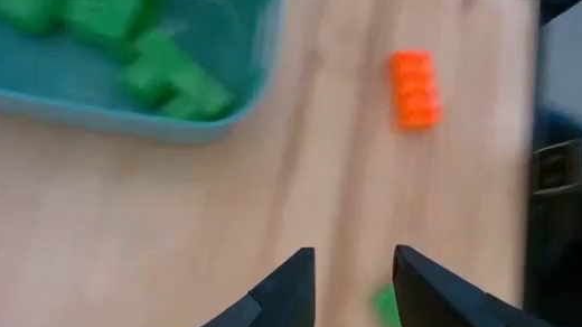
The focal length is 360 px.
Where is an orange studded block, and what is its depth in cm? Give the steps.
Position in the image: (415, 96)
Opposite edges: (407, 50), (423, 130)
Apparent span = sqrt((423 - 407)**2 + (130 - 50)**2) = 82 px
Real span ~ 7.0 cm
Distance from the camera = focal length * real span / apparent span = 360 * 7.0 / 82 = 30.7 cm
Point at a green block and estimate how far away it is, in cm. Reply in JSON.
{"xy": [383, 300], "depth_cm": 27.7}
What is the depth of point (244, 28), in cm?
27.1
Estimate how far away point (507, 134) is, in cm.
35.3
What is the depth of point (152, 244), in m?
0.24
